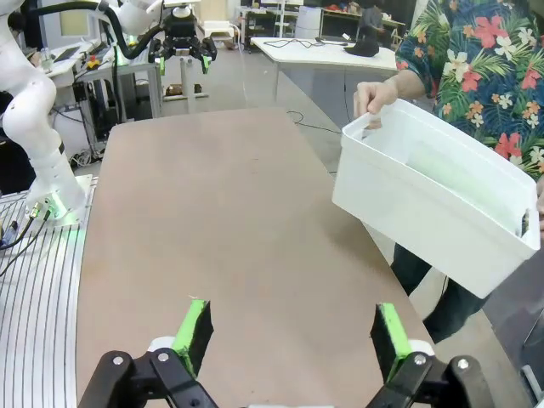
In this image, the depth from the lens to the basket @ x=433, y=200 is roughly 37.4 cm.
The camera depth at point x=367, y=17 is 157.0 cm.
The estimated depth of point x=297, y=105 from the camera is 291.6 cm.
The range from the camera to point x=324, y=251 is 55.9 cm.
